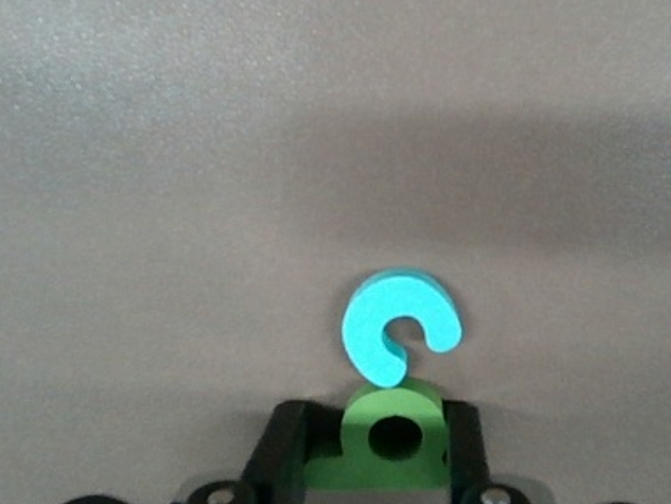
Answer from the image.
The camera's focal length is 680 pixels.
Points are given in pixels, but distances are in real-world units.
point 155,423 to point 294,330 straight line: 40 mm.
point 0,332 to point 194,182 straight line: 57 mm.
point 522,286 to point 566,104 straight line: 41 mm.
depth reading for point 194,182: 154 mm.
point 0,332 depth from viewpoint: 165 mm.
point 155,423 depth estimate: 166 mm.
